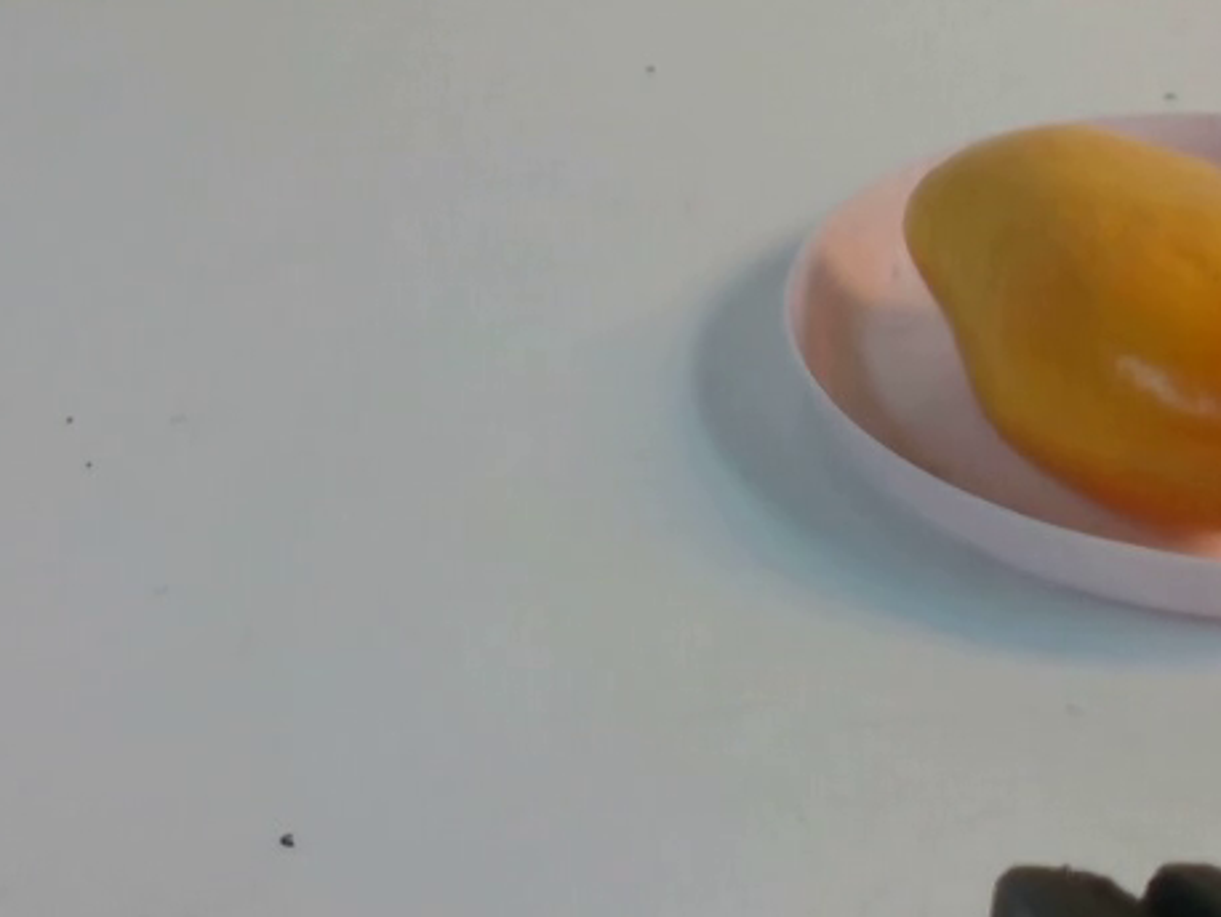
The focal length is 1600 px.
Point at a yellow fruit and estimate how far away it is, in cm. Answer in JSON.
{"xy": [1155, 331], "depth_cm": 29.4}
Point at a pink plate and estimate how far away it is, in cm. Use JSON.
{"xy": [870, 339], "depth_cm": 39.7}
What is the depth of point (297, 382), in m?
0.421
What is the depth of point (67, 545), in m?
0.378
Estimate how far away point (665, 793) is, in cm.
29.8
